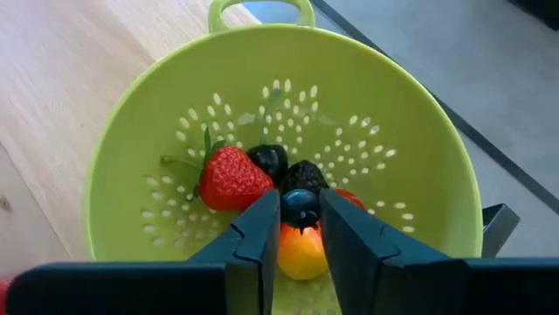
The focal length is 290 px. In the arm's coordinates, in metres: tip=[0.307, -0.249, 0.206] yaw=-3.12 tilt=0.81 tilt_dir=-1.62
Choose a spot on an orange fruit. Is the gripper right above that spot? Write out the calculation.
Orange fruit: at (300, 252)
Going straight down, the gripper lands at: (296, 220)
Error right in the image ≈ 0.002 m
Error up in the image ≈ -0.013 m
Image right, in the arm's axes = (cos(yaw), sin(yaw)) = (cos(-3.12), sin(-3.12)) = (-1.000, -0.022)
Image up, in the arm's axes = (-sin(yaw), cos(yaw)) = (0.022, -1.000)
Move = error right × image right + error up × image up = 0.002 × (-1.000, -0.022) + (-0.013) × (0.022, -1.000) = (-0.002, 0.013) m
Goal = tip + move = (0.307, -0.249) + (-0.002, 0.013) = (0.305, -0.236) m
Distance to move = √((-0.002)² + 0.013²) = 0.013 m
Lined up (within 0.02 m)? 0.013 < 0.02, so yes
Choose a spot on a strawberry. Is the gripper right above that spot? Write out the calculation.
Strawberry: at (232, 178)
Going straight down, the gripper lands at: (296, 220)
Error right in the image ≈ -0.031 m
Error up in the image ≈ 0.019 m
Image right, in the arm's axes = (cos(yaw), sin(yaw)) = (cos(-3.12), sin(-3.12)) = (-1.000, -0.022)
Image up, in the arm's axes = (-sin(yaw), cos(yaw)) = (0.022, -1.000)
Move = error right × image right + error up × image up = -0.031 × (-1.000, -0.022) + 0.019 × (0.022, -1.000) = (0.031, -0.018) m
Goal = tip + move = (0.307, -0.249) + (0.031, -0.018) = (0.338, -0.267) m
Distance to move = √(0.031² + (-0.018)²) = 0.036 m
Lined up (within 0.02 m)? 0.036 ≥ 0.02, so no
